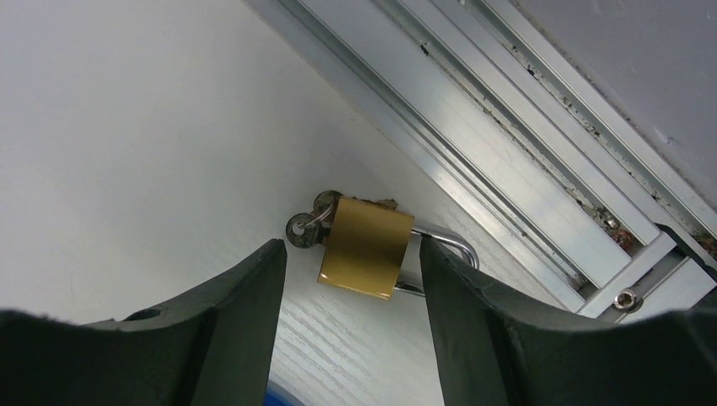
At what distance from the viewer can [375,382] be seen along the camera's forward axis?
0.558 feet

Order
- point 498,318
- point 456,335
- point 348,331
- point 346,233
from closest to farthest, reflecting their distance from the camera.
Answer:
1. point 498,318
2. point 456,335
3. point 346,233
4. point 348,331

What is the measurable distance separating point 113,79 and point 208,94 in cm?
4.1

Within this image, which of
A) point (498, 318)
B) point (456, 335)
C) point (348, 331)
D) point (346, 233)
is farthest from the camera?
point (348, 331)

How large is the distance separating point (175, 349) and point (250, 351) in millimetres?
43

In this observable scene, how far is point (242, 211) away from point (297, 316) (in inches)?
2.09

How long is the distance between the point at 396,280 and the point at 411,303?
2.2cm

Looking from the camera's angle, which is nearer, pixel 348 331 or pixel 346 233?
pixel 346 233

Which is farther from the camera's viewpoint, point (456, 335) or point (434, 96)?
point (434, 96)

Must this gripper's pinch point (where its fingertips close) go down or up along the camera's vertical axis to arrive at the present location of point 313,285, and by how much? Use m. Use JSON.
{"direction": "down", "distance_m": 0.019}

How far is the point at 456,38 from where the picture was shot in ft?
0.54

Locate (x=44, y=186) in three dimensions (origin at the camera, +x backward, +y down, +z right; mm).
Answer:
(-160, -8, -138)

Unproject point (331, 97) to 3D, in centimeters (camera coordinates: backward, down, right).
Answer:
(-15.2, -4.4, -1.1)

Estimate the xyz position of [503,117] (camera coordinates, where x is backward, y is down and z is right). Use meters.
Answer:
(-0.171, -0.041, 0.069)

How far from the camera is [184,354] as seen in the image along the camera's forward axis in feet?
0.20

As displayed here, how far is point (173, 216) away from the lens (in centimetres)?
16.0

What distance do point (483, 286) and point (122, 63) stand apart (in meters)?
0.16

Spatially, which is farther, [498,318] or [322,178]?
[322,178]

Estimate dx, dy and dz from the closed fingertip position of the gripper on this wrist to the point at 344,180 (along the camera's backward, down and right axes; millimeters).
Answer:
(-7, -27, -4)

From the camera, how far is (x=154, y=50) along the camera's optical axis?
0.15 metres

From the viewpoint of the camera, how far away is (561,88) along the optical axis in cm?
17.0

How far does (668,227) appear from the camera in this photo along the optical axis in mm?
179

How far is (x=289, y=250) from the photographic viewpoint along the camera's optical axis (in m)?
0.16

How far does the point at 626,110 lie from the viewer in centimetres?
16.9

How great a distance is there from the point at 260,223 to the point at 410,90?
0.09 metres

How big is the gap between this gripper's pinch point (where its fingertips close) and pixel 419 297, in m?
0.04

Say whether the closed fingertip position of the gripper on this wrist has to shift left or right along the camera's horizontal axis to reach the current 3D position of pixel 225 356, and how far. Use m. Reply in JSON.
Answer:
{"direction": "left", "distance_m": 0.027}
